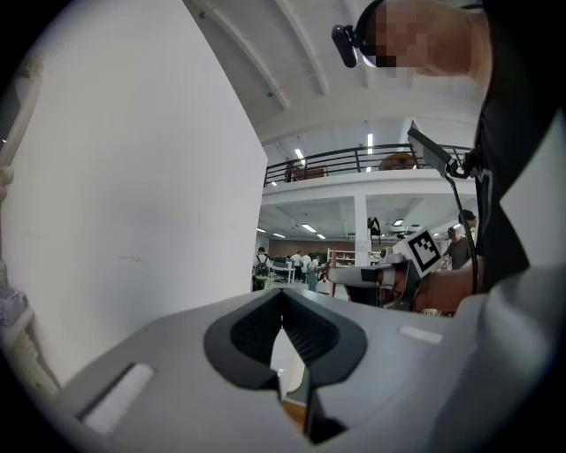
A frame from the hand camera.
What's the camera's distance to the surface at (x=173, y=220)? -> Around 0.53 m.
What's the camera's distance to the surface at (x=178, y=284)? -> Around 0.52 m.
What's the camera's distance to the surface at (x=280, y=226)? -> Around 5.45 m.
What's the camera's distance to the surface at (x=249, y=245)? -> Around 1.01 m.
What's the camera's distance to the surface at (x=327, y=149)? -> Around 5.63 m.
